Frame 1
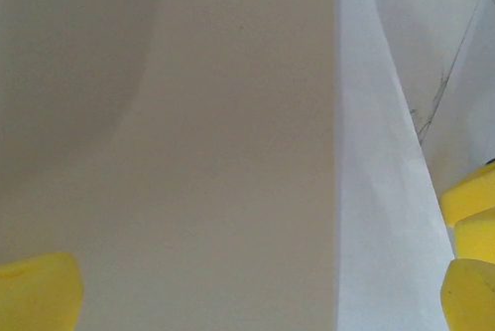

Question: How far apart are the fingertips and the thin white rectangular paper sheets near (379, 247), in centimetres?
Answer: 10.1 cm

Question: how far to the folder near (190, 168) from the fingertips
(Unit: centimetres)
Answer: 4.1 cm

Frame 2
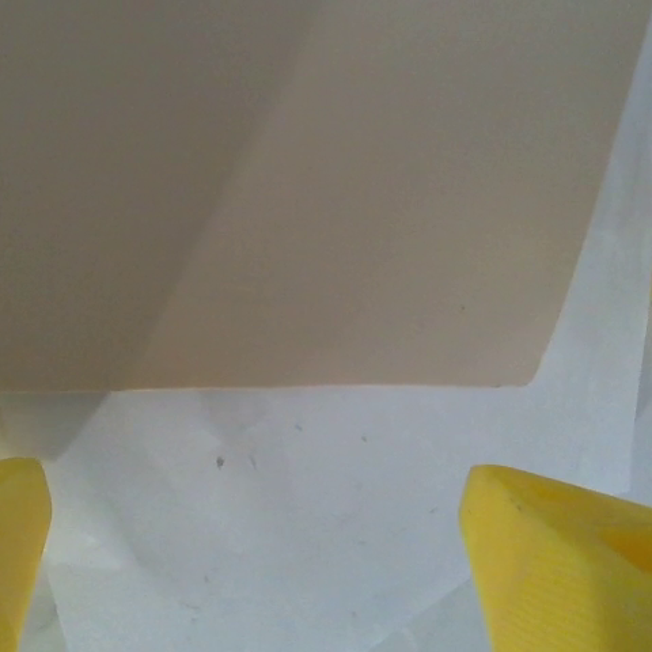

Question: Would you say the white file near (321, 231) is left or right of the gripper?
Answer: right

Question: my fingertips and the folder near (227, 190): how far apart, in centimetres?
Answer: 5.5 cm

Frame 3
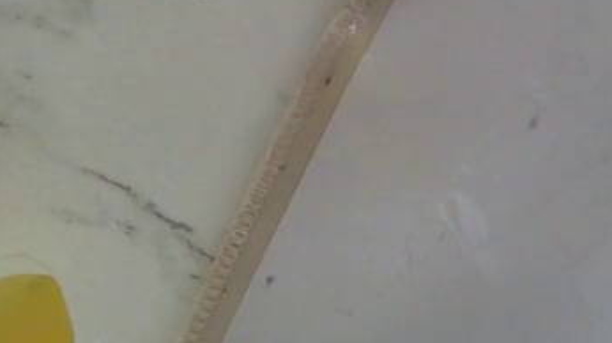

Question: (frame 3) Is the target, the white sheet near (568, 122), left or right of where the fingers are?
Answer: right

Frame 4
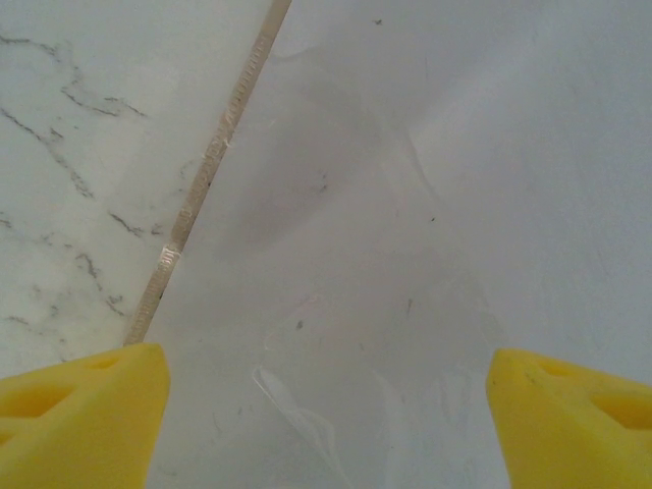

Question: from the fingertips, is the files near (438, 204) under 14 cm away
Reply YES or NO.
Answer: YES

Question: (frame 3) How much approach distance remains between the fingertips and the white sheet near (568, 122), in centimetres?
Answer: 5.2 cm

